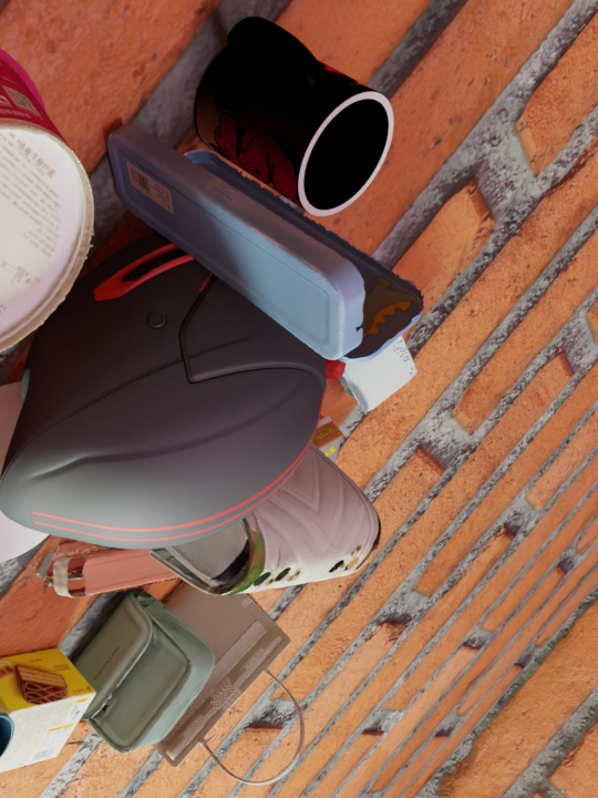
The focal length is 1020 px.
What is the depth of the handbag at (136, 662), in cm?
95.3
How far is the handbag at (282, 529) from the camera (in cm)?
83.0
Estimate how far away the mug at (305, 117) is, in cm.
63.1
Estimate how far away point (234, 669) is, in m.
0.956
